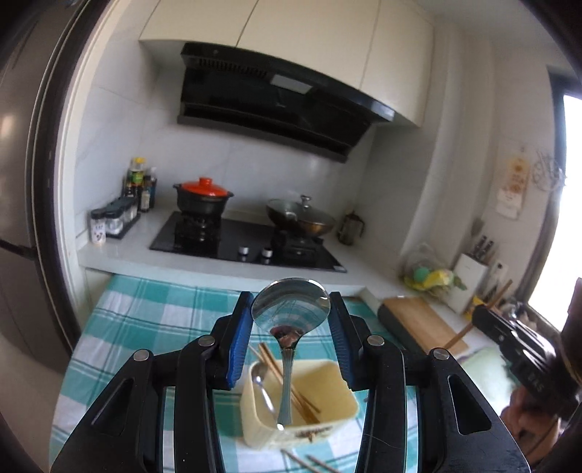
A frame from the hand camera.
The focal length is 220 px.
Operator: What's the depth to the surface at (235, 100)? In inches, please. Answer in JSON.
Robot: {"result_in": 31.6}
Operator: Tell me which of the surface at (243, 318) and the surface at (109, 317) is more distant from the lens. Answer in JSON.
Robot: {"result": "surface at (109, 317)"}
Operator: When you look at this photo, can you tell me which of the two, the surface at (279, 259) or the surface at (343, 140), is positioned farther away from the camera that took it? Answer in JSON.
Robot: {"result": "surface at (343, 140)"}
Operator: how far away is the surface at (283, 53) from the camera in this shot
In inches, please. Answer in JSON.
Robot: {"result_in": 23.2}
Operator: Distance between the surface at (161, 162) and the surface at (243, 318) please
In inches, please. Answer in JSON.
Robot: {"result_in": 44.7}
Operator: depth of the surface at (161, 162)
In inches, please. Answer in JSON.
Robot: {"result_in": 37.1}
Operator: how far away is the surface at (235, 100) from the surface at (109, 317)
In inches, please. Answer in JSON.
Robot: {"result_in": 35.6}
